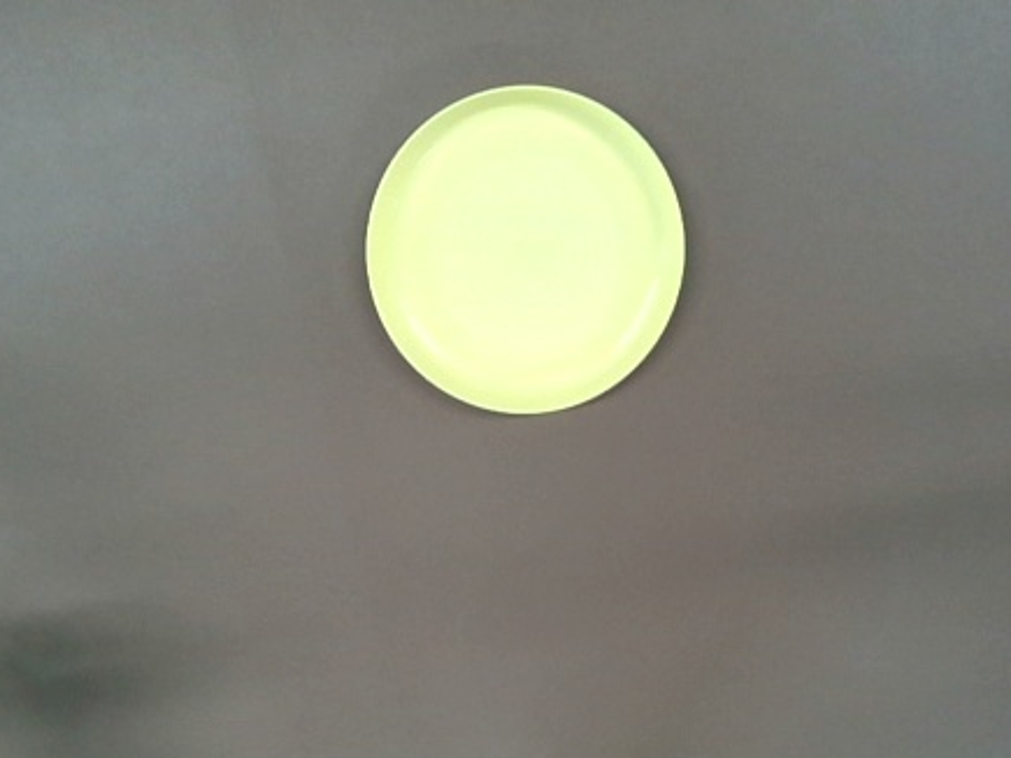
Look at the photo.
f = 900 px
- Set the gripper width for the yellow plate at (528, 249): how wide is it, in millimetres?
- 187 mm
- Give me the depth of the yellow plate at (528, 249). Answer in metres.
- 0.534 m
